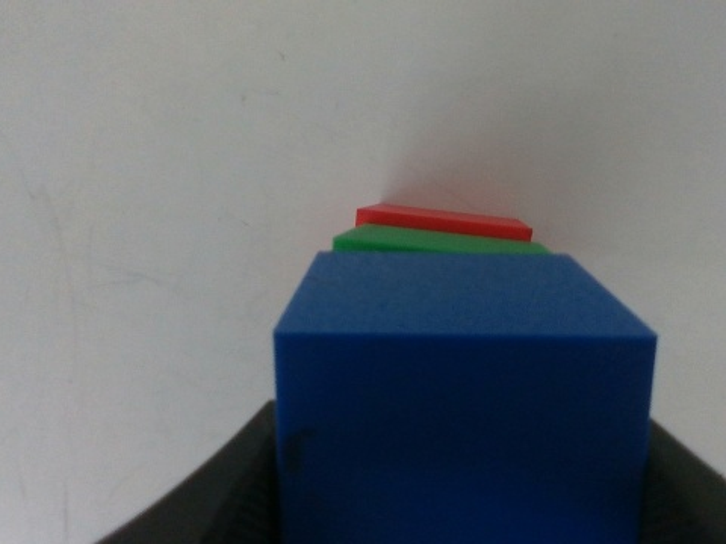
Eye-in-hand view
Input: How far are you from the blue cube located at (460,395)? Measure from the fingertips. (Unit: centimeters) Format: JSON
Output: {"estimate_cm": 3.8}
